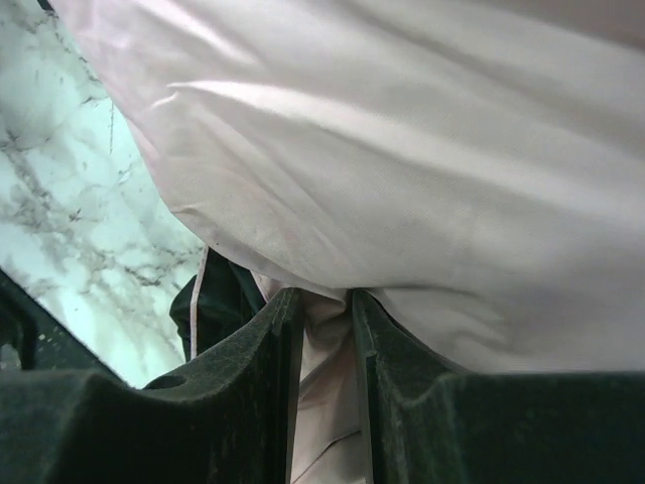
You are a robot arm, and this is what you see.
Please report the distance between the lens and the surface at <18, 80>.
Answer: It's about 28.2 centimetres away.
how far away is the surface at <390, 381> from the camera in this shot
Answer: That's 7.0 centimetres.
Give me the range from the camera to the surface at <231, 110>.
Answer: Maybe 16.3 centimetres.
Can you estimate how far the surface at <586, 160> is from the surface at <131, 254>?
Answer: About 21.0 centimetres apart.
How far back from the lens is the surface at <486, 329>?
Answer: Roughly 12.9 centimetres.
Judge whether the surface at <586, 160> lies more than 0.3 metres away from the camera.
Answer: no
